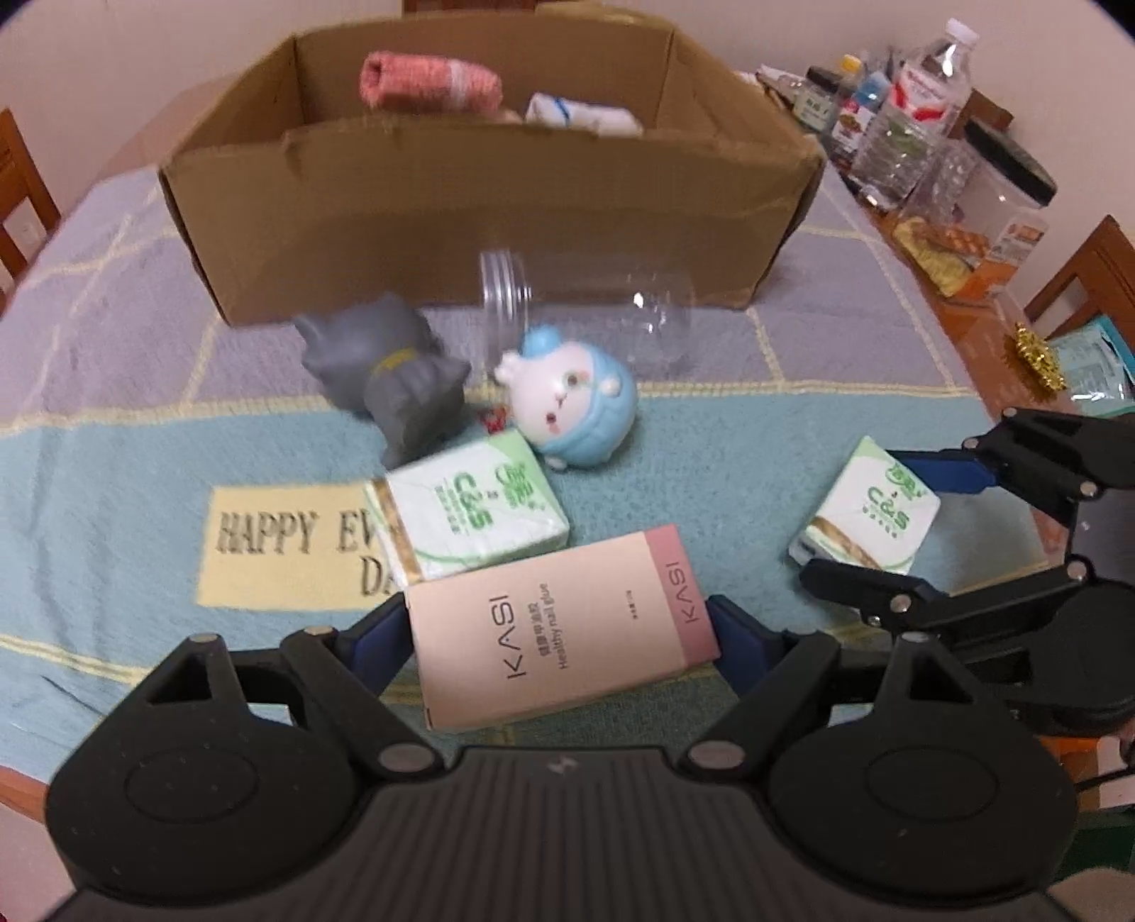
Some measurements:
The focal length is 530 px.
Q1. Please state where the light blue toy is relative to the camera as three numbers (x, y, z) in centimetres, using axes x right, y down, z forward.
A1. (0.4, -2.7, 18.2)

